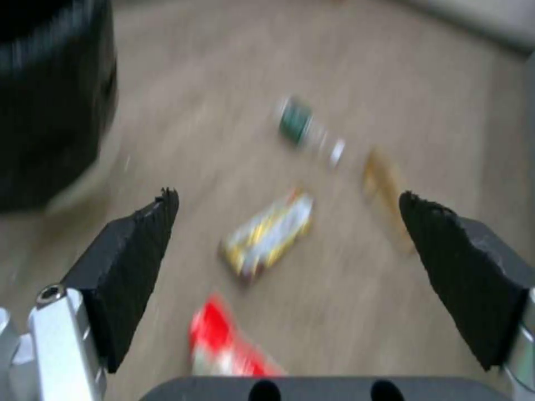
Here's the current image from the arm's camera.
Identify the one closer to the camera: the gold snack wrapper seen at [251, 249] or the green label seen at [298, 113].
the gold snack wrapper

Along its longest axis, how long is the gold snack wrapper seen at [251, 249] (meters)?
0.175 m

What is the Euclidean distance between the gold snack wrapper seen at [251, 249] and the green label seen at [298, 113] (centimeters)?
28.8 cm

